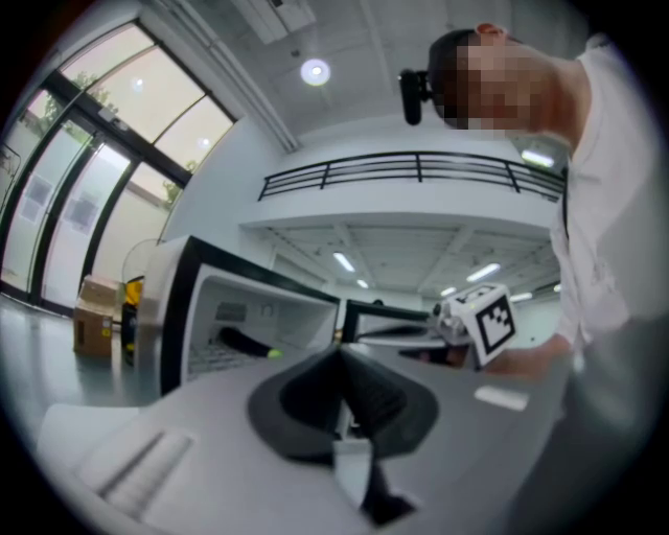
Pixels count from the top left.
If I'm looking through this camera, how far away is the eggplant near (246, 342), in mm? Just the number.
305
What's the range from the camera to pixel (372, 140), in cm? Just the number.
260
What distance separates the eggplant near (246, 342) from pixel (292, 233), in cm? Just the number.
331
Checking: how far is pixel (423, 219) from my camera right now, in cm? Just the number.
173
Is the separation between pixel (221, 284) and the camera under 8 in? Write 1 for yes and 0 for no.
0
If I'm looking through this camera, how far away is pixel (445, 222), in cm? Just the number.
164
